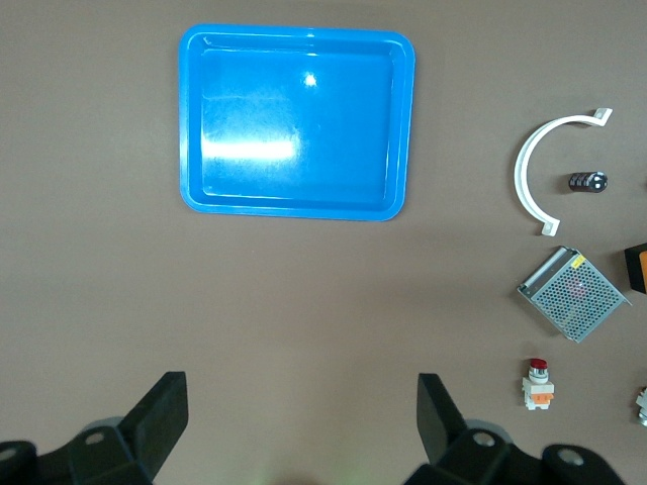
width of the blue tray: 0.332 m
